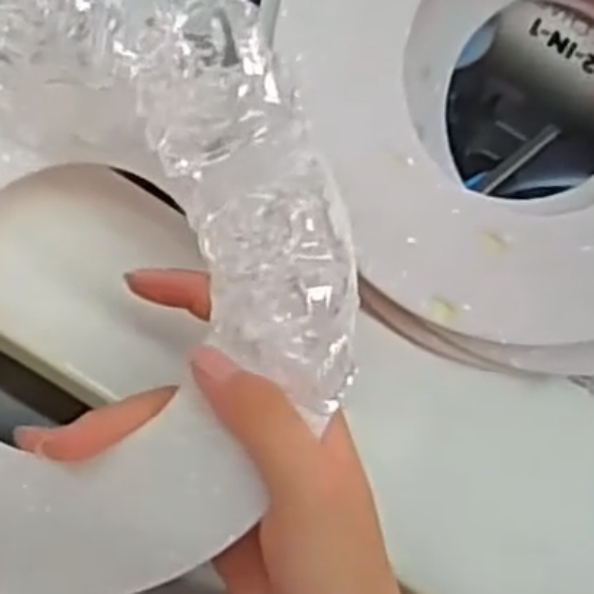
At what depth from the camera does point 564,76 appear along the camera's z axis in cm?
42.8

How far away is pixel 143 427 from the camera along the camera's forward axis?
0.32 m

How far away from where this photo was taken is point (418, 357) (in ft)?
1.34

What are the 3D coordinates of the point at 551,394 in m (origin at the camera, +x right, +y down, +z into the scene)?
(0.103, 0.040, 0.419)

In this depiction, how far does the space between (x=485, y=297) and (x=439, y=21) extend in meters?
0.11

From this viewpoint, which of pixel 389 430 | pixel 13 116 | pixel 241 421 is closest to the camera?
pixel 241 421

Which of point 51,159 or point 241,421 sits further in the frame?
point 51,159

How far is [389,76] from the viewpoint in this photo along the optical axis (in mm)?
374

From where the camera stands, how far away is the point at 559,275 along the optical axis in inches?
14.85

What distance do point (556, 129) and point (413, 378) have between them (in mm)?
119

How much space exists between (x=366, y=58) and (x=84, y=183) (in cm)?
11.2

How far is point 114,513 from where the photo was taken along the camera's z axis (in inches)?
12.46

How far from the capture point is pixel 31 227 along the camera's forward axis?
1.193ft

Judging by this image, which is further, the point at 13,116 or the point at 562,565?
the point at 562,565

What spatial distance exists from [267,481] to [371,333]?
0.387 feet

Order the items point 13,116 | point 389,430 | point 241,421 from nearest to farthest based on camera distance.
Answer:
point 241,421, point 13,116, point 389,430

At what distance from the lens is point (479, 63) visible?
421 mm

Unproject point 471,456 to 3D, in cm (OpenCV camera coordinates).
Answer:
(7.1, 6.5, 41.5)

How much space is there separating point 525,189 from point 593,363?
0.248ft

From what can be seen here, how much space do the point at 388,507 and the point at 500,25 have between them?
0.20 m

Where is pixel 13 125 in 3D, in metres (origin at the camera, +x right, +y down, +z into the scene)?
(-0.101, -0.061, 0.353)

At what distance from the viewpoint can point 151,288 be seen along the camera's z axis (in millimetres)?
332

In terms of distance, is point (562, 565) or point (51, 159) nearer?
point (51, 159)
